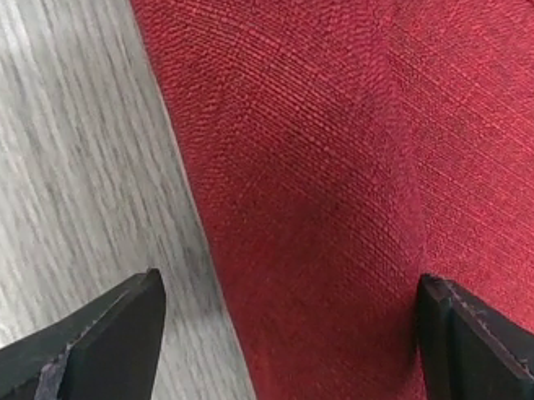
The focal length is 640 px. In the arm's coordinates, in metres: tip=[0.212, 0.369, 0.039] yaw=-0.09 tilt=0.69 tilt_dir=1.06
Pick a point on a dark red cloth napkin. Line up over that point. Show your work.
Dark red cloth napkin: at (396, 104)
Where the gripper would land: (291, 294)
Gap right in the image ~ 0.026 m
Gap up in the image ~ 0.043 m
Image right, in the arm's axes = (cos(yaw), sin(yaw)) = (cos(-0.09), sin(-0.09)) = (0.996, -0.090)
Image up, in the arm's axes = (-sin(yaw), cos(yaw)) = (0.090, 0.996)
Move = gap right * image right + gap up * image up = 0.026 * (0.996, -0.090) + 0.043 * (0.090, 0.996) = (0.030, 0.040) m
New position = tip + move = (0.212, 0.369) + (0.030, 0.040) = (0.242, 0.409) m
Length of the move = sqrt(0.030**2 + 0.040**2) = 0.050 m
Lined up before moving (within 0.02 m)? 0.050 >= 0.02, so no
